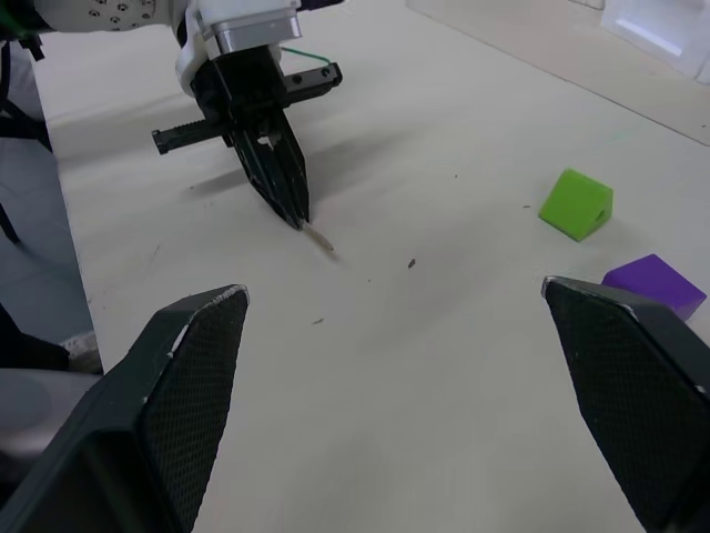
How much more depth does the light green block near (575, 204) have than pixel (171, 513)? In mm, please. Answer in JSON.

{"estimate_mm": 181}

